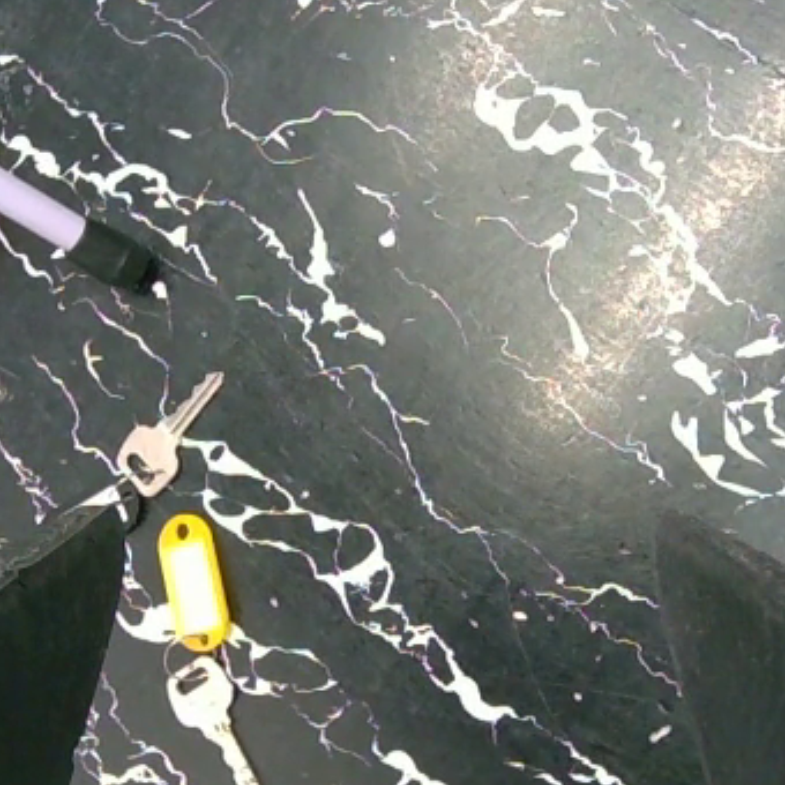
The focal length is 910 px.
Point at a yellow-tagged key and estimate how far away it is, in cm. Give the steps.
Pixel: (188, 550)
Edge pixels: (178, 516), (207, 649)
Apparent size = √((207 − 178)² + (649 − 516)²) = 136 px
Real size ≈ 4.8 cm
Distance from the camera = focal length × real size ÷ apparent size = 910 × 4.8 ÷ 136 = 32.1 cm
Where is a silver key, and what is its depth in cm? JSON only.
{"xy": [202, 691], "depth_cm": 32.1}
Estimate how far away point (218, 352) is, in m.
0.33
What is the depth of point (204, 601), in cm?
31.9
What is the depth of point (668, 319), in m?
0.28
